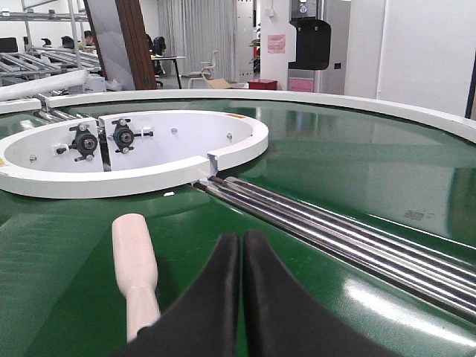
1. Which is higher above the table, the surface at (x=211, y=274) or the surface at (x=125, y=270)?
surface at (x=211, y=274)
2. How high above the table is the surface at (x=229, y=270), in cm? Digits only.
20.1
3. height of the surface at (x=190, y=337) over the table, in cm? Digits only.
20.5
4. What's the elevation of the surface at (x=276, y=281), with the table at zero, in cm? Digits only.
20.2
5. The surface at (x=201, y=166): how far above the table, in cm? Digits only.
3.1
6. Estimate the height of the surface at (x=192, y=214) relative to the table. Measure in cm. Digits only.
0.0
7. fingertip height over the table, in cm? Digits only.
18.9
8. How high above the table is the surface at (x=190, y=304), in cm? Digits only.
20.2
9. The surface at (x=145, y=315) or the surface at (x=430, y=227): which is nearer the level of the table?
surface at (x=430, y=227)
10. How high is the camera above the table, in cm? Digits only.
25.7
